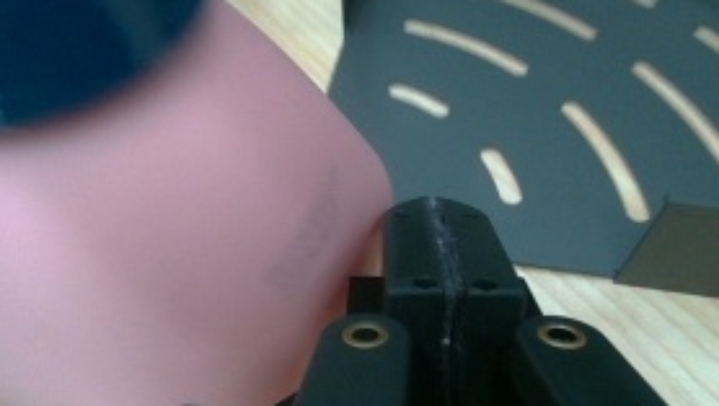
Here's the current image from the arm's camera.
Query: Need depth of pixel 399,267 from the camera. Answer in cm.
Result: Maybe 8.6 cm.
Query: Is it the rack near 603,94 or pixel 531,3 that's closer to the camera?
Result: The nearer one is the rack near 603,94.
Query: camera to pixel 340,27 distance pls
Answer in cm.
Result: 24.8 cm or so.
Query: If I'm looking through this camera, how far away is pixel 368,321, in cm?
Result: Approximately 7.6 cm.
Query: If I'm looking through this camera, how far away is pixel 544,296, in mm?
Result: I'd say 165 mm.
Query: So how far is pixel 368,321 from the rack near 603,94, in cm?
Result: That's roughly 17.8 cm.
